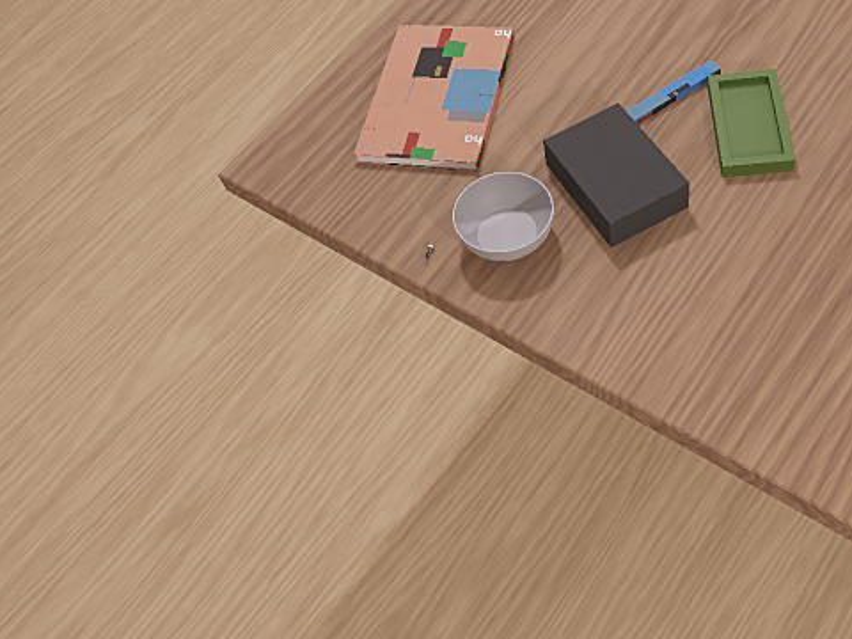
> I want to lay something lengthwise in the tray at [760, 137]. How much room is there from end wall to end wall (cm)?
10.3
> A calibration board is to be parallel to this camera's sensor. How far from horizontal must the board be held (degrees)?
34
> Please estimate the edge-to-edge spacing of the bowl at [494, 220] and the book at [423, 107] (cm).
4.6
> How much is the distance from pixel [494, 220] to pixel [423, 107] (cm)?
17.2
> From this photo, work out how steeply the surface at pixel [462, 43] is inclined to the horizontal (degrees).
0
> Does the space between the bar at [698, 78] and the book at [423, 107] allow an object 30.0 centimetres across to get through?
No
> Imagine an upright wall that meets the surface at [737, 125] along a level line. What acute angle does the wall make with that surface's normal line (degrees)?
1
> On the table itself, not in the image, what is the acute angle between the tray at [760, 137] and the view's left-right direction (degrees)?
88
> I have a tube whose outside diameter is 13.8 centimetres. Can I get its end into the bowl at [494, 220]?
No
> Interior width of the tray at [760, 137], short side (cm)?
5.0
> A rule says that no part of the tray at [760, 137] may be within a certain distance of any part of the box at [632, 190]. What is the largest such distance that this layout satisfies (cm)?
4.6
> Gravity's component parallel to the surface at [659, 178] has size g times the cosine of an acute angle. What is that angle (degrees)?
90
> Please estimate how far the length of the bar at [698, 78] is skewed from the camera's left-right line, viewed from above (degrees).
31
